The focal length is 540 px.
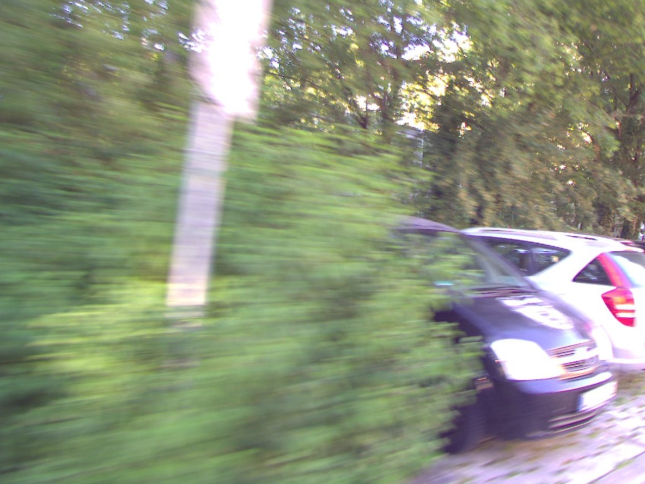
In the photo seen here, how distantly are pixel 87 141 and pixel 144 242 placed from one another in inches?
100

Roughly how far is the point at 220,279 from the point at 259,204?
0.65 m

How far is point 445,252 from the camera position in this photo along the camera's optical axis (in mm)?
3784

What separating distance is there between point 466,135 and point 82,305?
7.70 m

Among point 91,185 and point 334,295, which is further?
point 91,185

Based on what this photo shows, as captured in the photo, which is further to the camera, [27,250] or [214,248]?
[27,250]

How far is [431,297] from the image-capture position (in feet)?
10.4

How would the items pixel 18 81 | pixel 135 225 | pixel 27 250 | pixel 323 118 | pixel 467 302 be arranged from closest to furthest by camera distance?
pixel 135 225
pixel 27 250
pixel 323 118
pixel 467 302
pixel 18 81

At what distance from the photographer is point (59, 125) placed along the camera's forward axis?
4.69 metres

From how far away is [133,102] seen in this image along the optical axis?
5.36 m

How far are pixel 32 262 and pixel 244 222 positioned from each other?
3.67 ft

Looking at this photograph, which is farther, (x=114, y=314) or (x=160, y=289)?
(x=114, y=314)

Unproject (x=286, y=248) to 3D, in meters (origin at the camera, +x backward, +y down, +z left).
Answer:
(-2.41, 0.03, 0.15)

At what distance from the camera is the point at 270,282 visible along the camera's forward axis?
7.30 feet

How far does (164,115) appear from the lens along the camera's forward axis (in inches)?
235

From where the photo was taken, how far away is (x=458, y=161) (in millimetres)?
8711

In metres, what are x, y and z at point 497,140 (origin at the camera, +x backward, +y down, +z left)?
(-9.12, -1.67, -3.02)

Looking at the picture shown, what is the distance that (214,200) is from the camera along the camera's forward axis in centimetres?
290

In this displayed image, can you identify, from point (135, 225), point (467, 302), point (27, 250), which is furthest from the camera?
point (467, 302)

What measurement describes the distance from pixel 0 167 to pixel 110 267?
1605mm

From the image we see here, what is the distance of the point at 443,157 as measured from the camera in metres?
9.26

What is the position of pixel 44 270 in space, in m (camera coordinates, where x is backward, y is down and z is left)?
(-2.97, 0.15, 1.46)

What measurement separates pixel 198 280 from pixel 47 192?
2.35m
